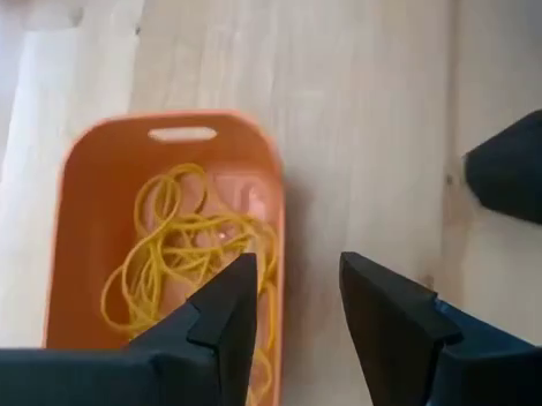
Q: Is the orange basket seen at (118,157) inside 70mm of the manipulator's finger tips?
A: No
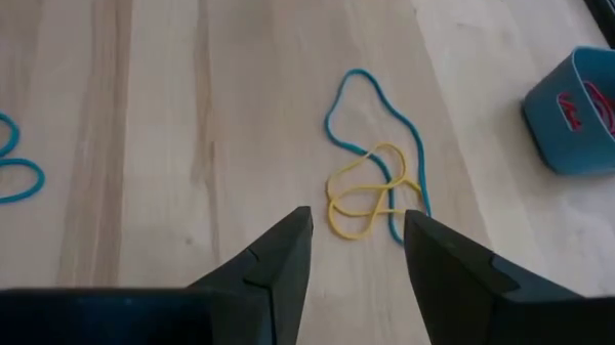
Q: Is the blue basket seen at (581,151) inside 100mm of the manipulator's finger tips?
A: No
